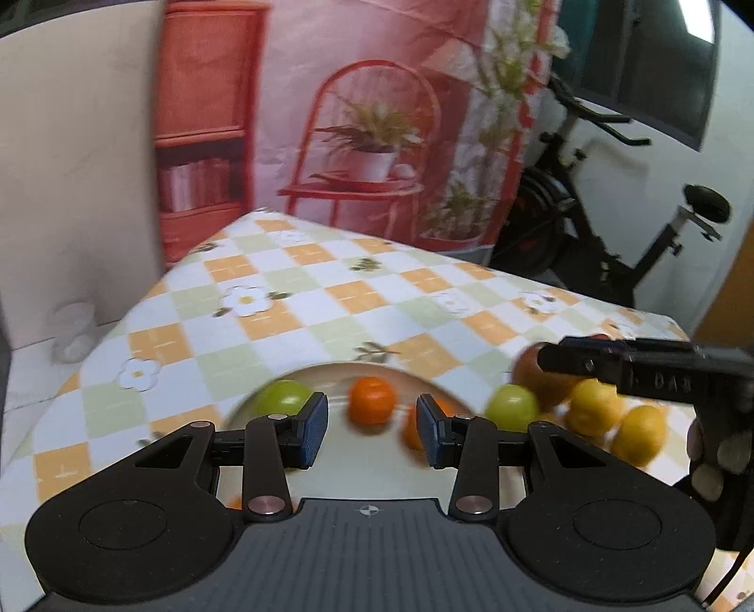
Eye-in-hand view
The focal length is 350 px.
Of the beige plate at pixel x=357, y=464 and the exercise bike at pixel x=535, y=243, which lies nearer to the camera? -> the beige plate
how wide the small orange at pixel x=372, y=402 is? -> 3.4 cm
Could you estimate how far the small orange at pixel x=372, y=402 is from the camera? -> 24.4 cm
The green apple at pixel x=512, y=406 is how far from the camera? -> 24.5 cm
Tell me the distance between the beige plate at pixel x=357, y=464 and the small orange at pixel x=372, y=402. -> 4.5 cm
